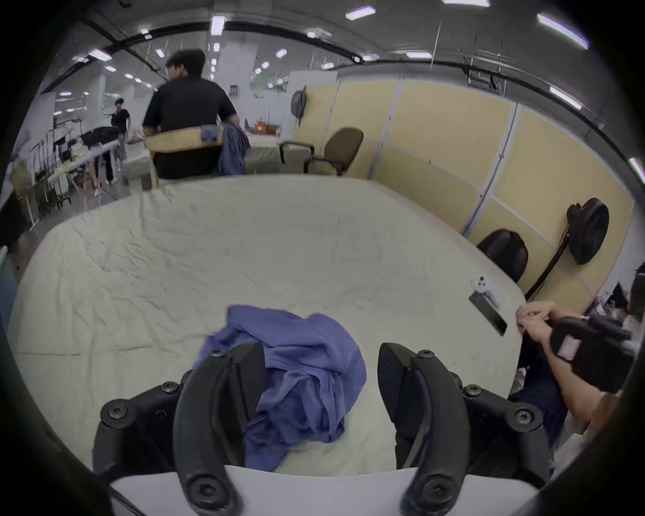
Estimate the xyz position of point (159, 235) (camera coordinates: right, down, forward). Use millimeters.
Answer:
(-430, -61, 380)

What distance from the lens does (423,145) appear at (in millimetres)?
1138

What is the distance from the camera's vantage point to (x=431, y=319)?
362 mm

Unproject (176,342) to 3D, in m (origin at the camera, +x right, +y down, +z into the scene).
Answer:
(-0.227, 0.130, 0.222)

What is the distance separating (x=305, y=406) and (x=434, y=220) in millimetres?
988

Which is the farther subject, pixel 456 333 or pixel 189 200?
pixel 189 200

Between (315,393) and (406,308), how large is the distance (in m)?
0.290

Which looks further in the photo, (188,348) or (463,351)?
(463,351)

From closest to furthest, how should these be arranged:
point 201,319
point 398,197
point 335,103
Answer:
point 201,319 < point 398,197 < point 335,103

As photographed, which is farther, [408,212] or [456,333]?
[408,212]

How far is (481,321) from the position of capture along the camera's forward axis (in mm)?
382

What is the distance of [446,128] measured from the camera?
3.086 feet

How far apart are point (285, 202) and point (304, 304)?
423 mm

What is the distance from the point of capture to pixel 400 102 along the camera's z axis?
3.841 feet

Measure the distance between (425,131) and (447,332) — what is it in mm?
1429

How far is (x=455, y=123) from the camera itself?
87.2cm

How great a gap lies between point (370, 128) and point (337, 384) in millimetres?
1971

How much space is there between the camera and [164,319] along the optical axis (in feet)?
0.787

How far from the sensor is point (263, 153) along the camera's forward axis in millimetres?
1595

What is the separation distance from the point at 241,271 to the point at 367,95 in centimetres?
206.5

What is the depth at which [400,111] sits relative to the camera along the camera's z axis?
1.196 meters

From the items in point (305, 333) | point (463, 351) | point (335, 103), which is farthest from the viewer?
point (335, 103)

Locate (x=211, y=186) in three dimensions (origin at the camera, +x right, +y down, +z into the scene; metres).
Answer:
(-0.448, -0.293, 0.651)
